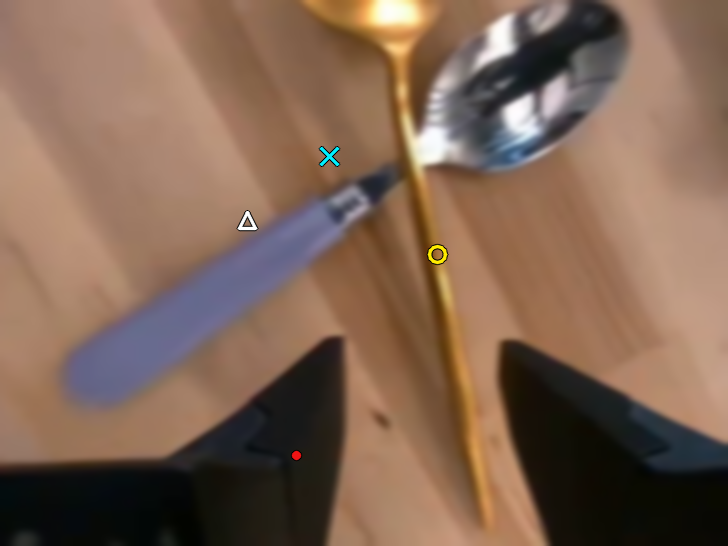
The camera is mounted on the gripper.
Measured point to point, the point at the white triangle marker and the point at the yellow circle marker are 2.0 inches apart.
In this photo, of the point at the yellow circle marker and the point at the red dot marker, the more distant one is the point at the yellow circle marker.
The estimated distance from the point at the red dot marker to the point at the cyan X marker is 3.4 inches.
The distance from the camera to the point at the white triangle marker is 5.2 inches.
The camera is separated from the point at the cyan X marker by 5.1 inches.
